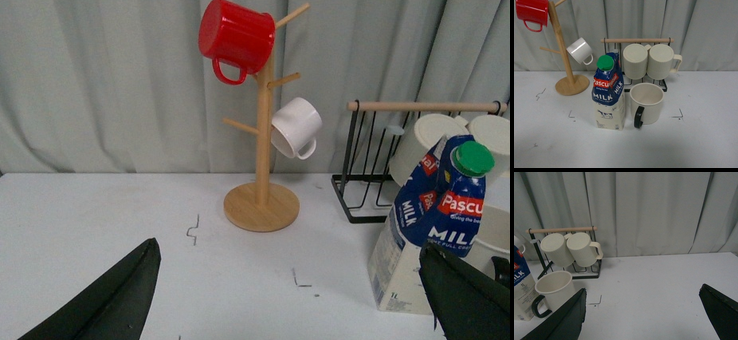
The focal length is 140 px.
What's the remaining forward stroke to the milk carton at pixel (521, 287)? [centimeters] approx. 18.0 cm
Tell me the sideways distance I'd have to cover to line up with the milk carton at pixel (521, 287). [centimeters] left 26.6 cm
